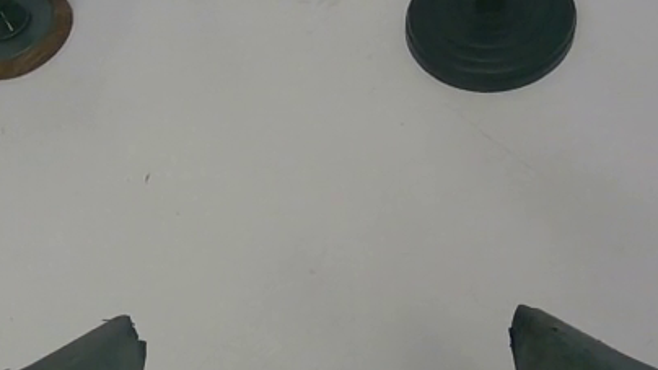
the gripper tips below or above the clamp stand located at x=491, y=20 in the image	below
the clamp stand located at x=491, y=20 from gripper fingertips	33.3 centimeters
